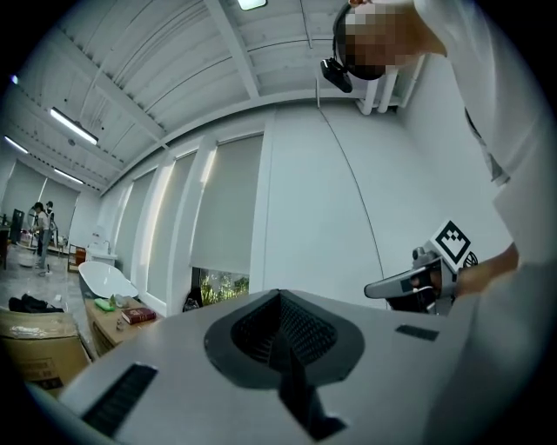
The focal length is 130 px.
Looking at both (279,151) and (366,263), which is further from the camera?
(279,151)

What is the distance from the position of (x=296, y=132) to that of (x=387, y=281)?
54.25 inches

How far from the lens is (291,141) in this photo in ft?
3.632

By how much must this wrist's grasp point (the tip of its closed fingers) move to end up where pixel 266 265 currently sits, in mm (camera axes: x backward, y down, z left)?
(-745, 240, 75)

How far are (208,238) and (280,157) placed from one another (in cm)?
103.3

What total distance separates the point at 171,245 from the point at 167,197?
1008mm

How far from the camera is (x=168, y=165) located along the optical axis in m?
1.755

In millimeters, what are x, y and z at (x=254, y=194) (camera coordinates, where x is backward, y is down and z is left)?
(-1224, -266, 212)

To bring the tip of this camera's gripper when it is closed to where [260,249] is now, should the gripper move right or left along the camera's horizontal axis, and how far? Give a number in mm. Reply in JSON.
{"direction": "left", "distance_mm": 118}

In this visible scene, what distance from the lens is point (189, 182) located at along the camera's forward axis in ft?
4.098

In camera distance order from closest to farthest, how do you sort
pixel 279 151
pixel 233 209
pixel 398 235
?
pixel 398 235 → pixel 279 151 → pixel 233 209

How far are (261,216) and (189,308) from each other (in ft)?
3.703

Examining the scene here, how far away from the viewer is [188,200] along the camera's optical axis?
1.228m

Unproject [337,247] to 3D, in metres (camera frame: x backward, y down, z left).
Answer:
(-0.780, 0.160, -0.383)

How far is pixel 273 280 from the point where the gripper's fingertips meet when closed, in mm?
781

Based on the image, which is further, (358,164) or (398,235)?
(358,164)

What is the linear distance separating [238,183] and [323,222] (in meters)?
0.948

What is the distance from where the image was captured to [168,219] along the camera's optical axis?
148.0 centimetres

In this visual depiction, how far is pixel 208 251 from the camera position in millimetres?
1179

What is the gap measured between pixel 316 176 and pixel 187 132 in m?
2.282

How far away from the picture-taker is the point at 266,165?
3.493 feet

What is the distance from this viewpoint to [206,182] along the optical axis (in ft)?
4.773

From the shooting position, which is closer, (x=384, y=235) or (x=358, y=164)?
(x=384, y=235)

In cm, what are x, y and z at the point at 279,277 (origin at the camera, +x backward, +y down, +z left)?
(-81.4, 36.3, -2.0)

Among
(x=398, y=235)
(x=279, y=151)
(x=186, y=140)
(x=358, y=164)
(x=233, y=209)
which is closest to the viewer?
(x=398, y=235)

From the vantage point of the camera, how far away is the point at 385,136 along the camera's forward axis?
90.7cm

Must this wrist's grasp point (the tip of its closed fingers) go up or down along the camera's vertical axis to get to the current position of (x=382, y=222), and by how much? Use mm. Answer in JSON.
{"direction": "up", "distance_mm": 53}
